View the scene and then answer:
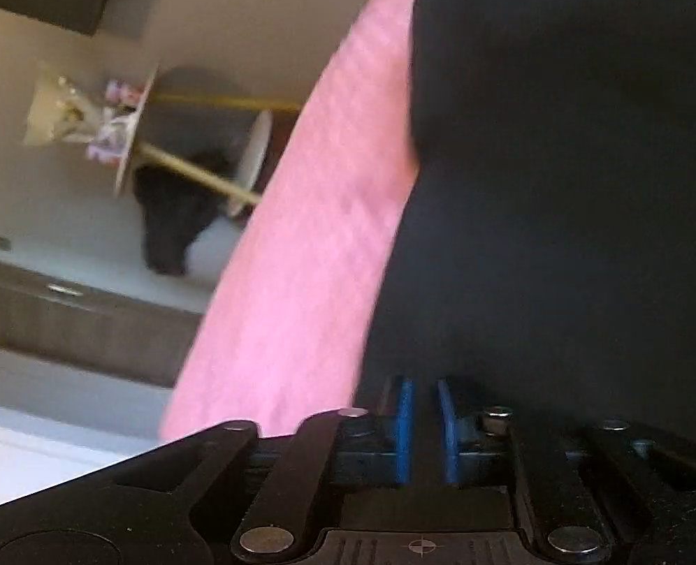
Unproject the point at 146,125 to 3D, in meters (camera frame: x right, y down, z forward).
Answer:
(-0.747, -0.557, 1.721)

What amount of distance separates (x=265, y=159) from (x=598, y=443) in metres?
1.720

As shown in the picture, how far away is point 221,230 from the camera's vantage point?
1895 millimetres

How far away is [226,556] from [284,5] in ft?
5.756

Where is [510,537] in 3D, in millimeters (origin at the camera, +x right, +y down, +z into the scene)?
(19, 32, 57)

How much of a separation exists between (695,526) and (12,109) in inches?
89.03

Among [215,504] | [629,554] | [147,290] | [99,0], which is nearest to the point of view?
[629,554]

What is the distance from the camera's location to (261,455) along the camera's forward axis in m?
0.087

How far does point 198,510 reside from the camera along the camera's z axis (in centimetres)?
6.6

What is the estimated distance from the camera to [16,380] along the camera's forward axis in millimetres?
2580

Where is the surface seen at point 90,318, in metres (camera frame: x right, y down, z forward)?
(-1.477, 0.206, 2.686)

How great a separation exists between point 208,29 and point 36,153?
0.951 metres

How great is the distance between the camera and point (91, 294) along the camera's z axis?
2.590 metres

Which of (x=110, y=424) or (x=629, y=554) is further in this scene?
(x=110, y=424)

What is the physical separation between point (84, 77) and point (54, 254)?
1.074 metres

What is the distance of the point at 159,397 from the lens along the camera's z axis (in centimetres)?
301.5

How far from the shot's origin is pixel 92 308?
2.643m

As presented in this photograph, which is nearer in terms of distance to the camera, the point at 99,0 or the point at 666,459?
the point at 666,459

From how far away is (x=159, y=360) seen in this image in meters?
2.991

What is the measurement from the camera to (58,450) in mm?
1414

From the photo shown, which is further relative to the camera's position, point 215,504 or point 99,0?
point 99,0

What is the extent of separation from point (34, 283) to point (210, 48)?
1.727 metres

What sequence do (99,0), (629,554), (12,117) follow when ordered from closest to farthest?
(629,554), (99,0), (12,117)
